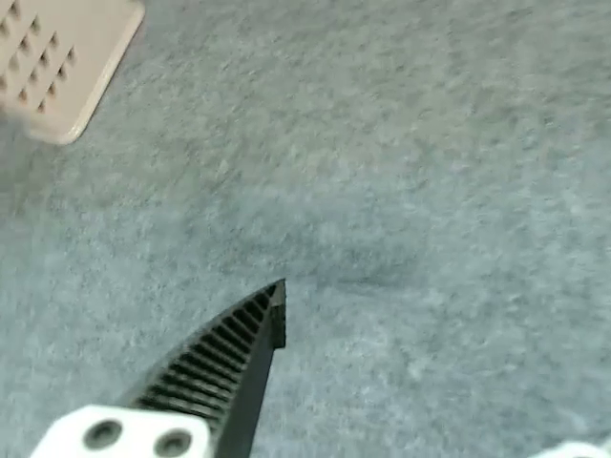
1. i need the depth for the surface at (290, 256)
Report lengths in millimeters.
241
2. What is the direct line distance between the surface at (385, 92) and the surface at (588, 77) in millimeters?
104
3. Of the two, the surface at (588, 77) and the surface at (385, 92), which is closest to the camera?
surface at (588, 77)
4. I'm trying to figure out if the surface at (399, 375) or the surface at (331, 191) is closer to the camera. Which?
surface at (399, 375)
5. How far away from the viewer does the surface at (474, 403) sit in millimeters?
187
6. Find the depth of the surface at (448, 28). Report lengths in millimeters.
259
